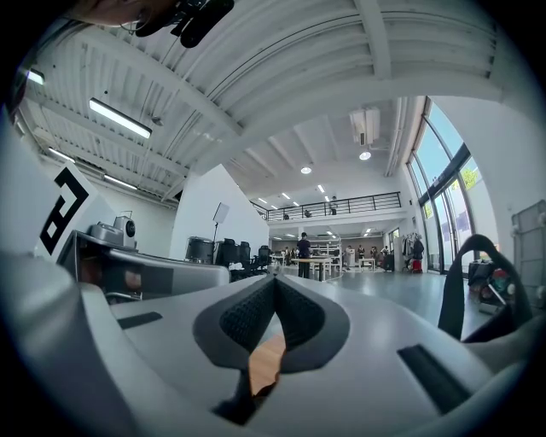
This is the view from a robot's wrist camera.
How far does the surface at x=243, y=109 lie from the point of view of this shot?
[A] 0.54 m [B] 2.39 m [C] 0.89 m [D] 1.46 m
=> D
How much distance lies between the surface at x=243, y=109 and the surface at x=378, y=119, point to point?
[A] 2.59 m [B] 4.81 m
=> B
Which is closer to where the photo was taken from, the surface at x=316, y=139 or the surface at x=327, y=169?
[A] the surface at x=327, y=169 [B] the surface at x=316, y=139
=> B
